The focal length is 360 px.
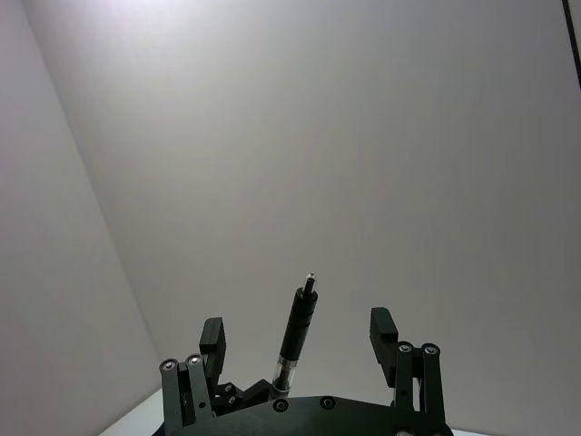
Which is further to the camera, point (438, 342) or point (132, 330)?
point (132, 330)

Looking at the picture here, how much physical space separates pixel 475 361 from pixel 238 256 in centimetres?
41.3

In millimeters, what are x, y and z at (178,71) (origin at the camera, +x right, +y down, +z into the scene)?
(-194, -259, 626)

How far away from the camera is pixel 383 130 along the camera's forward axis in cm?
45.3

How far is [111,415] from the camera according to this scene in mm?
848

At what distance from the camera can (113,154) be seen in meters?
0.81

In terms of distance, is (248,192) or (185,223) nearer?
(248,192)

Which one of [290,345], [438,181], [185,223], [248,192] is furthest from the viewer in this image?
[185,223]

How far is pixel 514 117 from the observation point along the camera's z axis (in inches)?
14.65

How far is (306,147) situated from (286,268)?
211 mm

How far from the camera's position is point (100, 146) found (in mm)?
830

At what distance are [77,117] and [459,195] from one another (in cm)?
85.9

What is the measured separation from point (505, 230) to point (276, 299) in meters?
0.38

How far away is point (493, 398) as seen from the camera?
47.2 cm

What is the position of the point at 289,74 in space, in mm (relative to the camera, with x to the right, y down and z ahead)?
(0, -205, 508)

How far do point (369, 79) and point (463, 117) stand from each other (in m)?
0.12

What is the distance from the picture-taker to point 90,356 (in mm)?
828

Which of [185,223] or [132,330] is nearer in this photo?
[185,223]

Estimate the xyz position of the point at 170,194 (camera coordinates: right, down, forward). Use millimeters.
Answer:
(-243, -49, 732)

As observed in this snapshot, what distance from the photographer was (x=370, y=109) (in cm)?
45.6

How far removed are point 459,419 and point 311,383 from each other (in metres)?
0.25

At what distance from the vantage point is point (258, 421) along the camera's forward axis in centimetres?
9.8

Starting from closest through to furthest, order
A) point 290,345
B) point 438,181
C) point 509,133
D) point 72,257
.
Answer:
1. point 290,345
2. point 509,133
3. point 438,181
4. point 72,257
